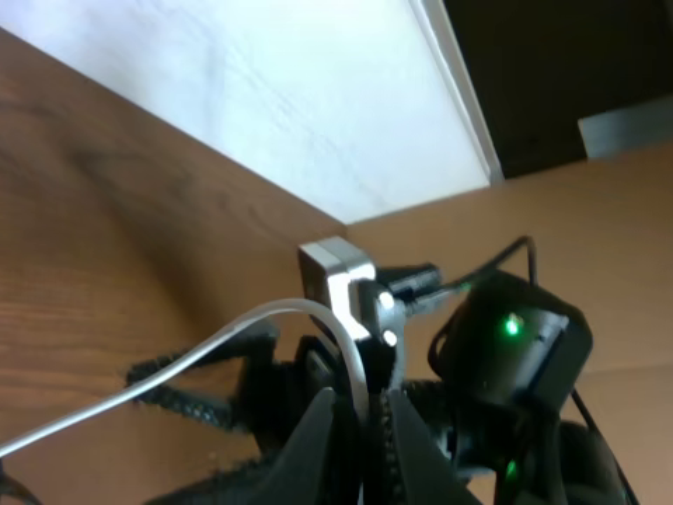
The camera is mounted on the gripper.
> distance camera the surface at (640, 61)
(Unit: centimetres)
86.4 cm
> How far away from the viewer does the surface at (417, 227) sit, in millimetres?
1037 mm
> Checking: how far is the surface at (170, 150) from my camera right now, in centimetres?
61.8 cm
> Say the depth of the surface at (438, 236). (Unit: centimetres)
101.1 cm
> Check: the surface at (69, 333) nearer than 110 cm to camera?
yes
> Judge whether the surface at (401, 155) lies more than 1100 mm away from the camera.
no
